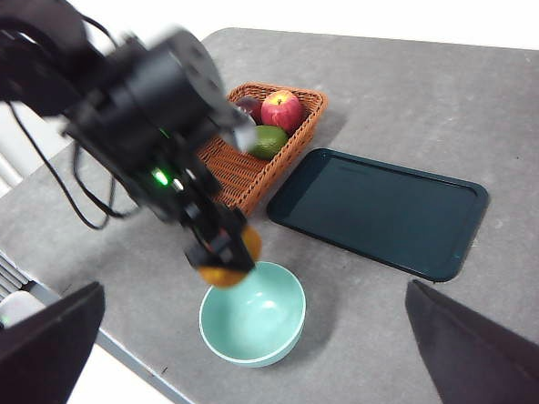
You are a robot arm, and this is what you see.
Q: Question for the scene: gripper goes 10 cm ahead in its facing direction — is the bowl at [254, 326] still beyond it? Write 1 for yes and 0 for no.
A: 1
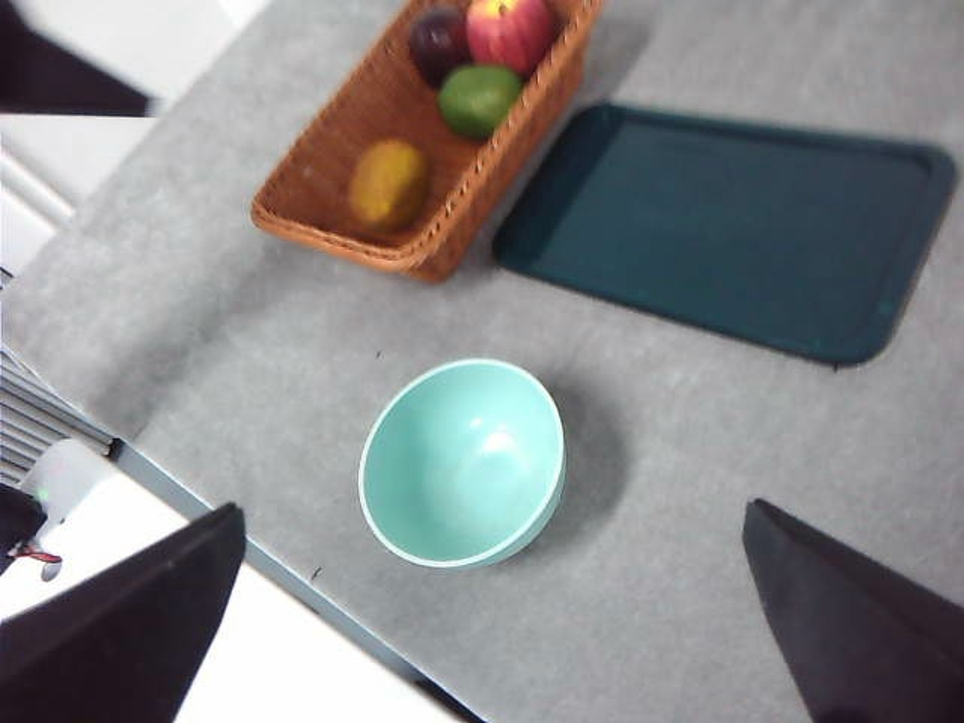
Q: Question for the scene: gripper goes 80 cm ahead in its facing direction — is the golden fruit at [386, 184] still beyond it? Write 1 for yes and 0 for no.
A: 0
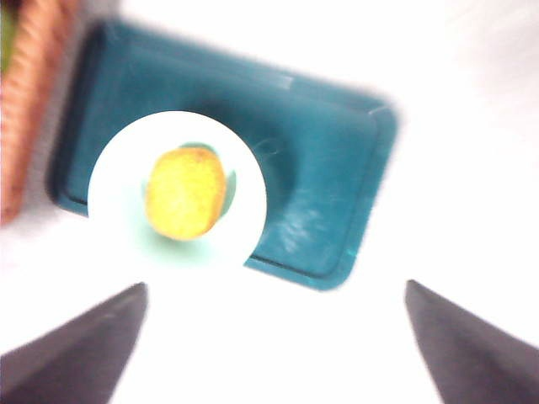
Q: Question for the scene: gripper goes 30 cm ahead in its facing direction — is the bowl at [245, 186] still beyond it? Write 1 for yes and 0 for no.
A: 0
